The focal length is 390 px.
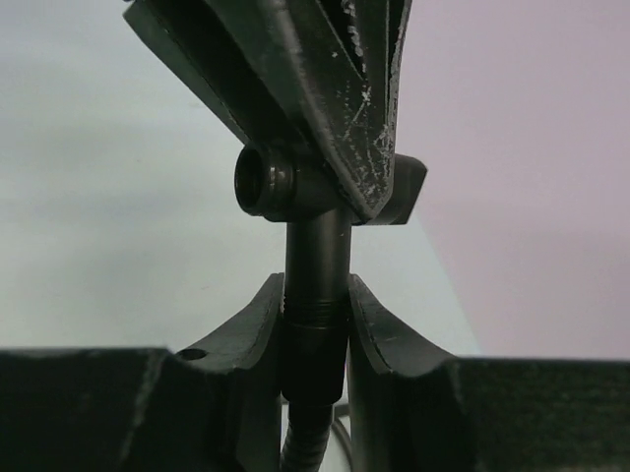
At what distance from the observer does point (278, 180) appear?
0.332 feet

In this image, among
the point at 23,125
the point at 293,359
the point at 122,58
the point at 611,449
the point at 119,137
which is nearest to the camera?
the point at 611,449

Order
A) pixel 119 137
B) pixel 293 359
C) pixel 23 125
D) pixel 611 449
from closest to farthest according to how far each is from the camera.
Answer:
pixel 611 449 → pixel 293 359 → pixel 23 125 → pixel 119 137

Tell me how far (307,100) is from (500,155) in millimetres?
602

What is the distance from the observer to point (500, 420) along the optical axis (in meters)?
0.03

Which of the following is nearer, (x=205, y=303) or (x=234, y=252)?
(x=205, y=303)

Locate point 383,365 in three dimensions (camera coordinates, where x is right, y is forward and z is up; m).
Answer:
(0.011, 0.065, -0.022)

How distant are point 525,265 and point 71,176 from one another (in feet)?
2.05

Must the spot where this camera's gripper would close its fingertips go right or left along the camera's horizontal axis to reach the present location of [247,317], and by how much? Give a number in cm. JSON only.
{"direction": "left", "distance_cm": 1.7}

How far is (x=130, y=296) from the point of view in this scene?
34.8 cm

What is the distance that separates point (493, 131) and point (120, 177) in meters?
0.54

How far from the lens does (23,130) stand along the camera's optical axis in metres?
0.35

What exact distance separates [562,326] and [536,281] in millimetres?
78

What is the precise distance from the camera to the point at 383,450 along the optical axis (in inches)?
2.76

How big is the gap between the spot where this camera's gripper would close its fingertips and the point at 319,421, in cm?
5.0

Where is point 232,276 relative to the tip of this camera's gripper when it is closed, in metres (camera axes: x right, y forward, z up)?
(-0.094, 0.273, -0.025)

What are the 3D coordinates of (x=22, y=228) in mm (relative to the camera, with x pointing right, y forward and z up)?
(-248, 317, 9)

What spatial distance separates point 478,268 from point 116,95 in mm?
595

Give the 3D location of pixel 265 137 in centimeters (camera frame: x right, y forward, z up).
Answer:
(-1.6, 11.1, 2.9)

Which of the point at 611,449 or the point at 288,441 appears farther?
the point at 288,441

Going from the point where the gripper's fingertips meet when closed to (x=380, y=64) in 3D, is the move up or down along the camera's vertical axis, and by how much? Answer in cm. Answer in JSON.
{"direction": "up", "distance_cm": 6.2}

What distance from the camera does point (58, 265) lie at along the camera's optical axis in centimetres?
32.2

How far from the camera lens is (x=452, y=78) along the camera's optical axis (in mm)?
635

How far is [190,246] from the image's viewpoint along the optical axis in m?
0.41

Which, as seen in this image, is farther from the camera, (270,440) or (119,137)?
(119,137)

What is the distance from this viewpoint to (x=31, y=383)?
0.03m

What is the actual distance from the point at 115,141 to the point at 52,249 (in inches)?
5.36
